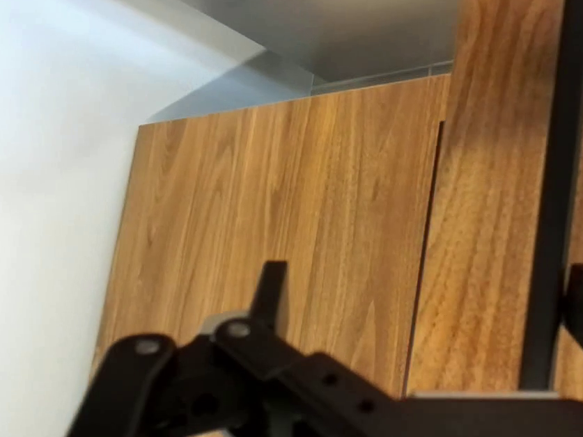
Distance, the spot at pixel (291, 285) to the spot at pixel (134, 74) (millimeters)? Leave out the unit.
480
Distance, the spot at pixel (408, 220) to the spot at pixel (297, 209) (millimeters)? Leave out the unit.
130
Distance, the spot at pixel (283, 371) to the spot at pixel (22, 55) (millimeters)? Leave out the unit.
734
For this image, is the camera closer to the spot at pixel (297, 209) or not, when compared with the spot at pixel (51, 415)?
yes
